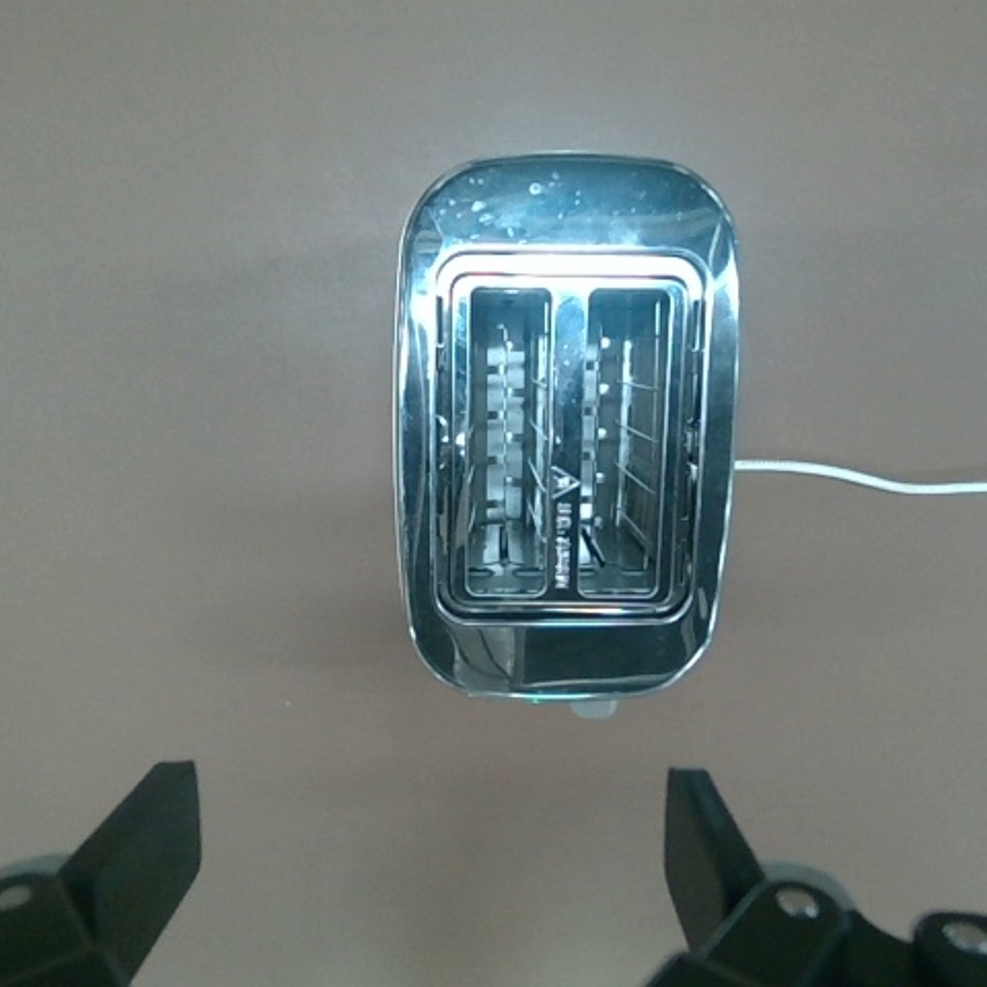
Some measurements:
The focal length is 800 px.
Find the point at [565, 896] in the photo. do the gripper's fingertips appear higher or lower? Higher.
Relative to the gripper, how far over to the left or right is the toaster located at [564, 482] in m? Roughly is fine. Right 0.05 m.
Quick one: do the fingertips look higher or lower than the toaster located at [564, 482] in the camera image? Lower.
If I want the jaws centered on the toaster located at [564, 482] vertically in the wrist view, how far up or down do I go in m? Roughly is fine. Up 0.04 m.
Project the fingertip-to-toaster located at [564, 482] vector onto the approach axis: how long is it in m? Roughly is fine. Roughly 0.21 m.
